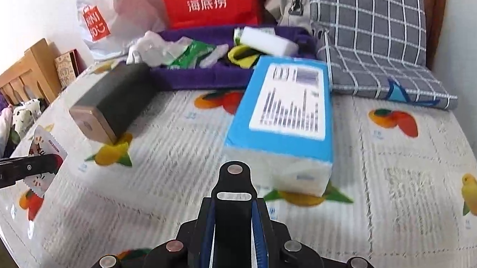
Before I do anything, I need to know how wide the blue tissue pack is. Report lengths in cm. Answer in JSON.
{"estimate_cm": 8.7}
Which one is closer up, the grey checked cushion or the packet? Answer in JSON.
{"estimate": "packet"}
